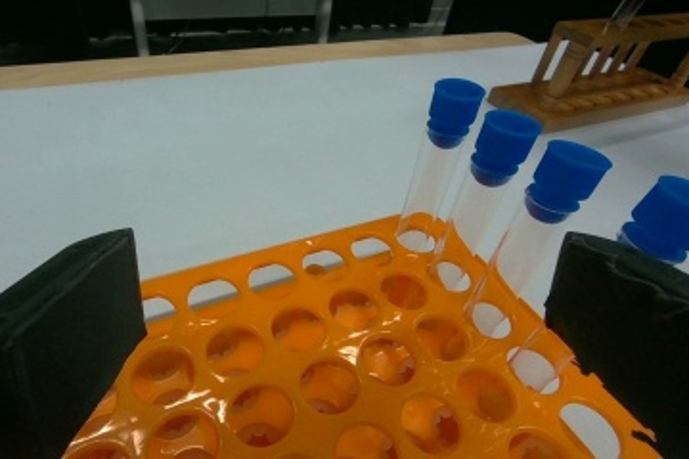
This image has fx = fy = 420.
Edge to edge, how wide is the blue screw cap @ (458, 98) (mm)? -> That'd be about 14 mm.
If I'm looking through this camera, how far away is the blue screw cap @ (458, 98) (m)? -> 0.133 m from the camera.
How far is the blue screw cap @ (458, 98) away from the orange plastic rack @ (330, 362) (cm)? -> My estimate is 9.5 cm.
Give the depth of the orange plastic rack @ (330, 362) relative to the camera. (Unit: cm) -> Its depth is about 13.6 cm.
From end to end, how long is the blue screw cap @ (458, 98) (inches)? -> About 0.9 in, I think.
